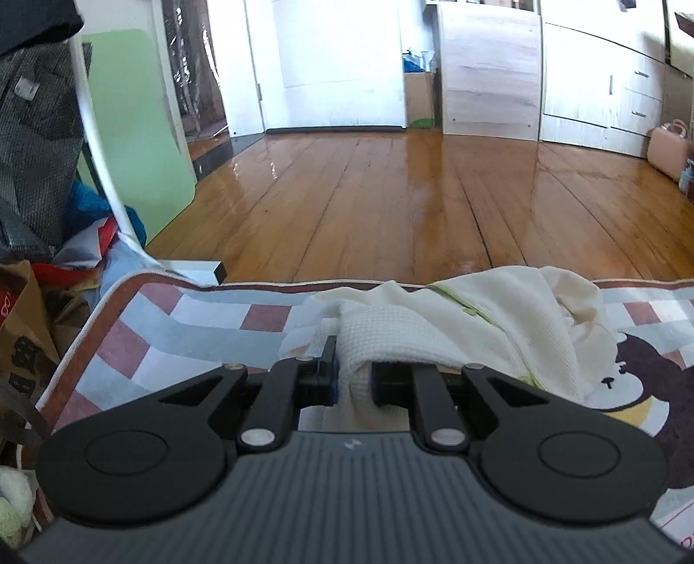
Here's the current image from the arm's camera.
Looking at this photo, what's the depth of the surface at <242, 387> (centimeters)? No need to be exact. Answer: 8 cm
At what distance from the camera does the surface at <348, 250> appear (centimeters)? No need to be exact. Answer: 62 cm
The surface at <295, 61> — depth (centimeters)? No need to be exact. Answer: 130 cm
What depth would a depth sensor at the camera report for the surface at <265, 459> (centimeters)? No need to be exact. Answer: 6 cm
